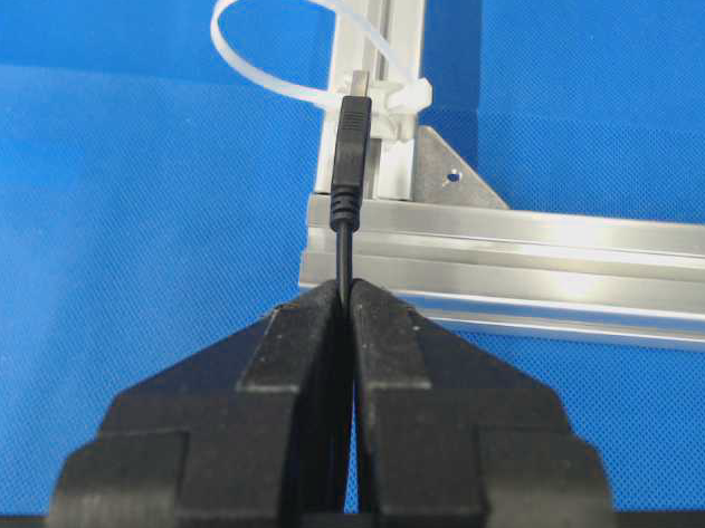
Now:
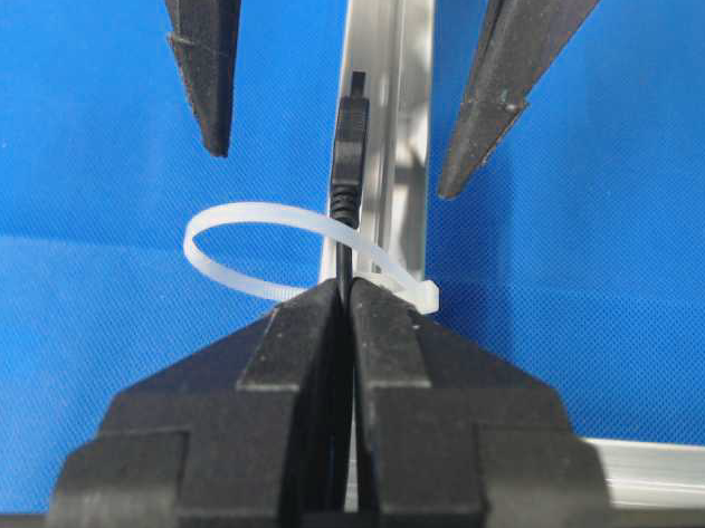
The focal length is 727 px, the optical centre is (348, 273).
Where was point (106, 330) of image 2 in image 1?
[140, 146]
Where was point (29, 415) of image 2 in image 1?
[73, 214]
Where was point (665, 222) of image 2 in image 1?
[644, 59]
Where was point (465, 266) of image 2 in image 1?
[461, 95]
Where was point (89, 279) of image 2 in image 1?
[124, 104]
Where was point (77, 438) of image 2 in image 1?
[116, 231]
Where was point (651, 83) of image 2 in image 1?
out of view
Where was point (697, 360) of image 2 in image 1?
[667, 172]
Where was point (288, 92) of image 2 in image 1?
out of view
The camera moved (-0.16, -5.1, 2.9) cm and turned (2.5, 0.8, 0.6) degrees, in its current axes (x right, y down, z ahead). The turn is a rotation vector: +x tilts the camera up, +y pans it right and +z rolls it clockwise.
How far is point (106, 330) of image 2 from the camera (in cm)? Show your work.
Same point in image 1: (140, 146)
Lens distortion: small
Without the rotation = (140, 146) rotated by (-2.5, -0.8, -0.6) degrees = (129, 180)
Disparity in y = 180 - 330 = -150 px
Pixels from centre = 180 - 273 = -93 px
Depth = (focal length · move down - pixels from centre · move ahead) / disparity = (727 · (-5.1) - (-93) · 2.9) / (-150) = (-3707.7 - (-269.7)) / (-150) = -3438 / (-150) = 22.9 cm
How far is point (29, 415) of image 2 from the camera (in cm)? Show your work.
Same point in image 1: (73, 214)
Lens distortion: small
Without the rotation = (73, 214) rotated by (-2.5, -0.8, -0.6) degrees = (62, 249)
Disparity in y = 249 - 415 = -166 px
Pixels from centre = 249 - 273 = -24 px
Depth = (focal length · move down - pixels from centre · move ahead) / disparity = (727 · (-5.1) - (-24) · 2.9) / (-166) = (-3707.7 - (-69.6)) / (-166) = -3638.1 / (-166) = 21.9 cm
